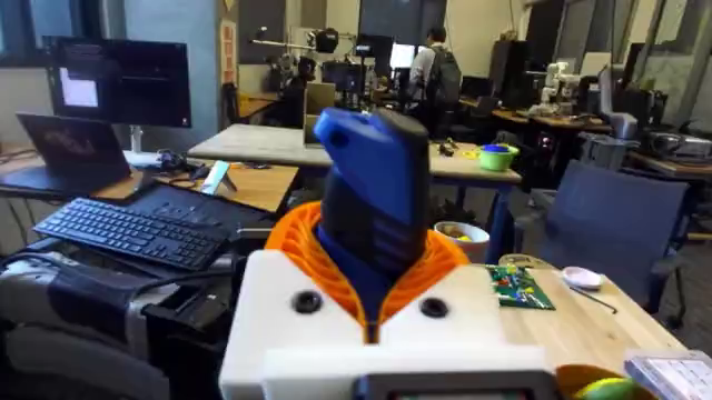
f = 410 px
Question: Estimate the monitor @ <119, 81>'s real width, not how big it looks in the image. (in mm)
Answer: 301 millimeters

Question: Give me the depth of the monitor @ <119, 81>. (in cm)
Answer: 149.9 centimeters

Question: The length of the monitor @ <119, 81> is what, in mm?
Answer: 527 millimeters

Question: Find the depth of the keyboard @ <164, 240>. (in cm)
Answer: 86.2 centimeters

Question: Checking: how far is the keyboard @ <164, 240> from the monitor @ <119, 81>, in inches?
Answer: 37.2 inches

